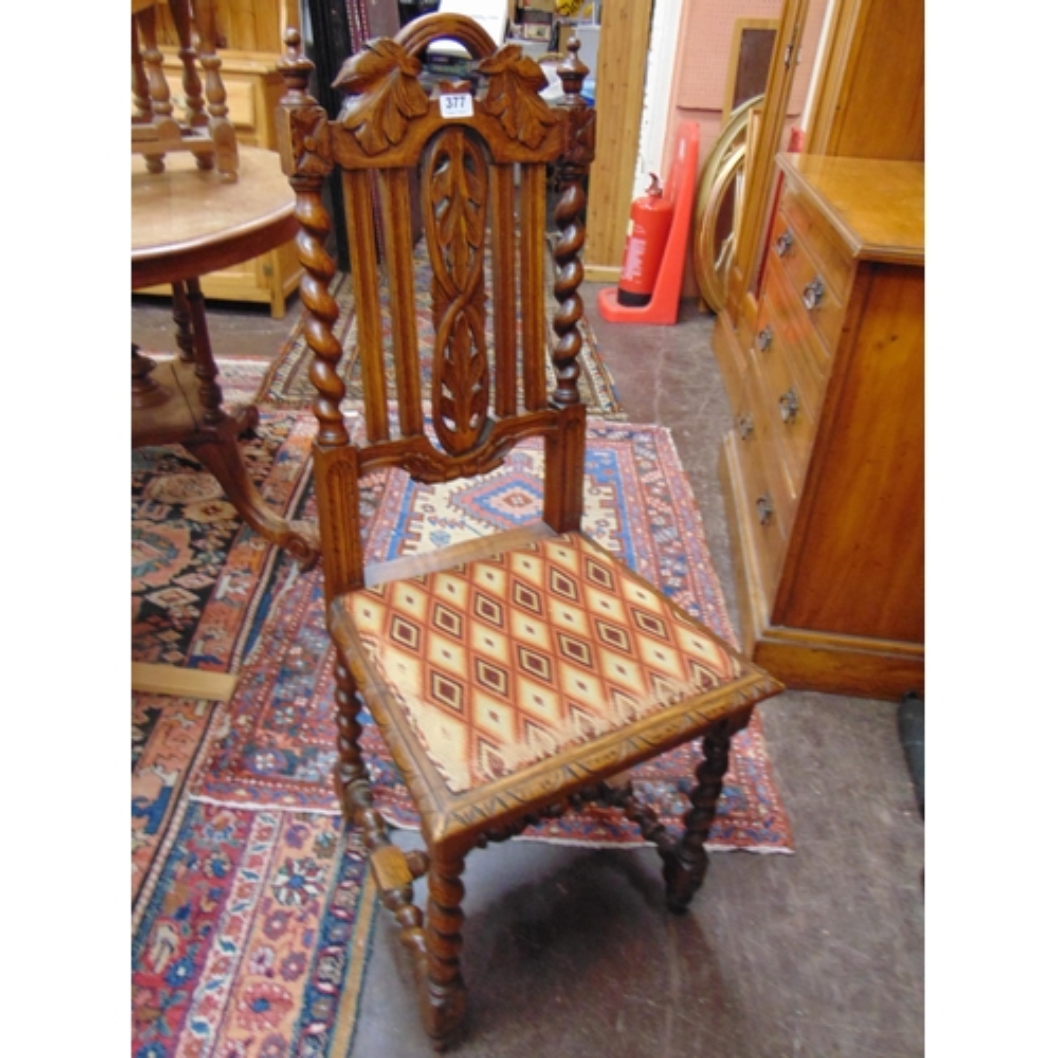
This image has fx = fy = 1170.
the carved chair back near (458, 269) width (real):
0.37 m.
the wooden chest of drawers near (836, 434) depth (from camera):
1.96 m.
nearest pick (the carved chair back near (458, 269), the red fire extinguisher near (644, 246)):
The carved chair back.
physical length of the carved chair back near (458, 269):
0.78 m.
